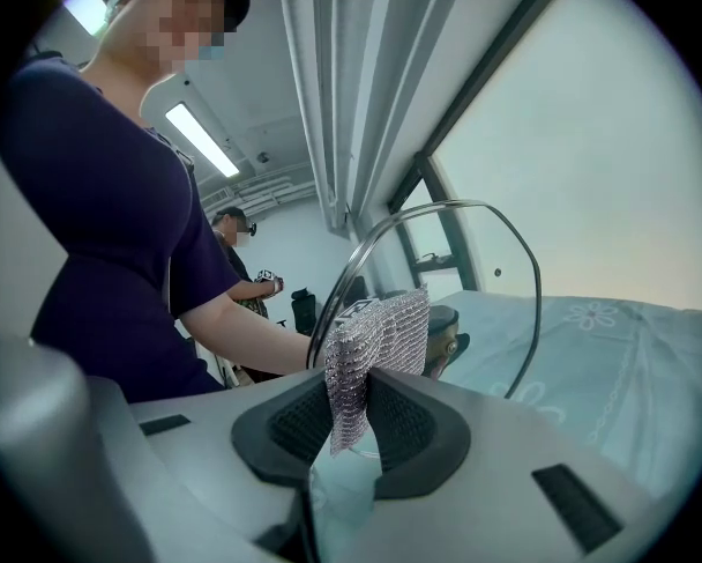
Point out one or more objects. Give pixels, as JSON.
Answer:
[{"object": "metal mesh scrubber", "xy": [379, 334]}]

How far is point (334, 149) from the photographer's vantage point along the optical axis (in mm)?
1236

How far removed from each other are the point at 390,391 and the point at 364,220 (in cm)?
273.7

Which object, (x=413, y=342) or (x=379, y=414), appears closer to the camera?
(x=379, y=414)

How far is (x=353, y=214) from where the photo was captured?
2.816m

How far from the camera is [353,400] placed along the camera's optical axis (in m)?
0.089

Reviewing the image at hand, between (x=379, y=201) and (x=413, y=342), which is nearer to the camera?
(x=413, y=342)

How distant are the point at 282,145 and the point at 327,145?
1.233 metres

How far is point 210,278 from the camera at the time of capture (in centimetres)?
21.8

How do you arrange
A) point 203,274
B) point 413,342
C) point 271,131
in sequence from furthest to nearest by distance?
point 271,131
point 203,274
point 413,342

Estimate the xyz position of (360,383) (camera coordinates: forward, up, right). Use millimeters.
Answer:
(88, -56, 5)

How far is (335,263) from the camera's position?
3.131 m

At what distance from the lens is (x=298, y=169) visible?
2627 mm

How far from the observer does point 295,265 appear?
3083 millimetres

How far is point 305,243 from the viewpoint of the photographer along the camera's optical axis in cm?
308.6

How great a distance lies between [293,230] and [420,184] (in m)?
2.356

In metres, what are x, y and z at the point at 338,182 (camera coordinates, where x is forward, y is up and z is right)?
(1.731, 1.071, -0.130)

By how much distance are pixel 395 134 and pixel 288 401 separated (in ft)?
4.614
